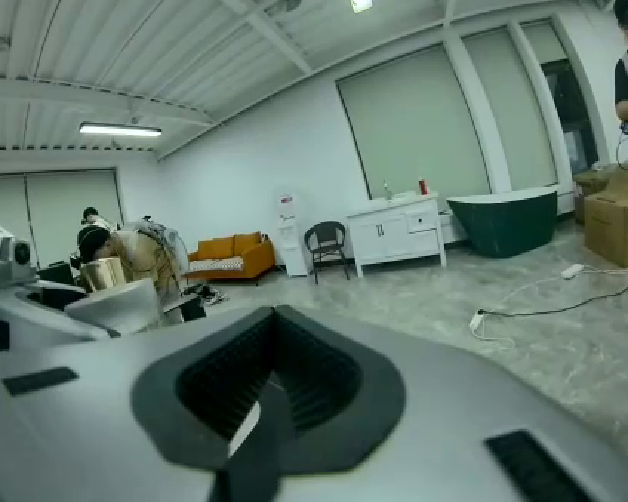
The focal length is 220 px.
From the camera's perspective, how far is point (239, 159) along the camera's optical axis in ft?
11.056

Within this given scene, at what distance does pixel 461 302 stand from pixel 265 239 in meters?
2.824

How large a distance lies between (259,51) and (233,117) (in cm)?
151.0

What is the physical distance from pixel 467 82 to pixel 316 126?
2106 mm

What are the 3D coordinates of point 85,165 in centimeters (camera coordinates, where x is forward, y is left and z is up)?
(266.1, 425.7, 138.5)

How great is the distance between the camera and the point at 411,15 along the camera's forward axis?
5.695 ft

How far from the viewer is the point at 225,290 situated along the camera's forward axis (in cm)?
325.0

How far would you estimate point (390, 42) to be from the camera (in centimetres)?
217.6

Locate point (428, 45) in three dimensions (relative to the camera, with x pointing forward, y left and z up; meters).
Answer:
(2.063, -1.662, 2.549)

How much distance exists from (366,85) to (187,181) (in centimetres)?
372.5

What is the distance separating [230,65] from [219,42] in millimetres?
491

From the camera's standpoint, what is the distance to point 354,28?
6.188 feet

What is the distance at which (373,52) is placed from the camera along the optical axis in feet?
7.533

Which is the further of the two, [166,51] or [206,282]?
[206,282]

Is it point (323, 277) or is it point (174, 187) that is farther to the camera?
point (174, 187)

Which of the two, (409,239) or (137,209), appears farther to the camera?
(137,209)

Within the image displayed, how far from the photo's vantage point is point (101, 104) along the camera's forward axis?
4.894 feet

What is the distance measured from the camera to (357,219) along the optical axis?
8.337 ft

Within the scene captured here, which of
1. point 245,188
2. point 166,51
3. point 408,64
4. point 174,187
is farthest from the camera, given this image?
point 174,187

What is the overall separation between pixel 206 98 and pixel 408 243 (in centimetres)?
339.9

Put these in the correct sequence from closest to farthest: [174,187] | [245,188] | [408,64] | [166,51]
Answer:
[166,51] → [408,64] → [245,188] → [174,187]

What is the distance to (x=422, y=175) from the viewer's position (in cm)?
274.0

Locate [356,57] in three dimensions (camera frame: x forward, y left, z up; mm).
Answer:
(2384, -701, 2613)
